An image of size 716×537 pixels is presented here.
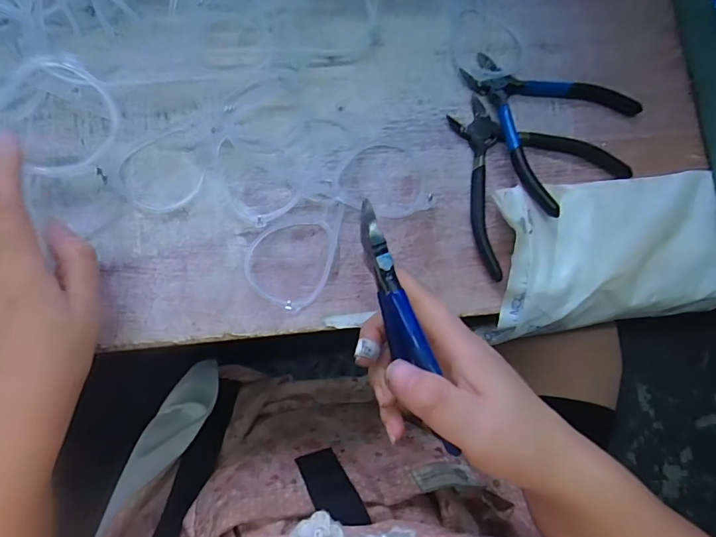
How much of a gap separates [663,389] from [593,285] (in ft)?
3.19

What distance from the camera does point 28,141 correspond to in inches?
11.74

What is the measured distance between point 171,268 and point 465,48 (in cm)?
25.6

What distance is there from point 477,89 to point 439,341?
19.6 cm

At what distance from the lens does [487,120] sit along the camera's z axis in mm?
318

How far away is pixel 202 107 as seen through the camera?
12.14 inches

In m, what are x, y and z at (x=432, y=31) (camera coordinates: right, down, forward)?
(0.054, -0.172, 0.333)

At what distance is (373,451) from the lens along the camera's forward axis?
40.0 cm

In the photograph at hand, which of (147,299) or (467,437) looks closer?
(467,437)

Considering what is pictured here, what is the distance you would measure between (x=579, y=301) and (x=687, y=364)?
3.248ft

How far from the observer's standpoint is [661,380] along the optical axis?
3.443 feet

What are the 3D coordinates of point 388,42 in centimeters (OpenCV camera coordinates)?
(2.2, -16.1, 32.8)

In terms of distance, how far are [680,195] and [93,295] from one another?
381 millimetres

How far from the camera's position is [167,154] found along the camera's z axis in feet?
1.00

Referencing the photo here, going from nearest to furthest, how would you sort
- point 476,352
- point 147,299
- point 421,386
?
point 421,386 → point 476,352 → point 147,299

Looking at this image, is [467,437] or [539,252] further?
[539,252]

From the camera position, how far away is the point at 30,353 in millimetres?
222

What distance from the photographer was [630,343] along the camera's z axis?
105.3 centimetres

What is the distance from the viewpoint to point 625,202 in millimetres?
315

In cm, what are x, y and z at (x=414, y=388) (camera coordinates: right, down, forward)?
(2.4, 5.2, 19.8)

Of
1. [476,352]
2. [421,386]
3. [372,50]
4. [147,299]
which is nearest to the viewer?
[421,386]

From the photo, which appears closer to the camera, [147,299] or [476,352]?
[476,352]

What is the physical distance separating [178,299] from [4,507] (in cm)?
13.3
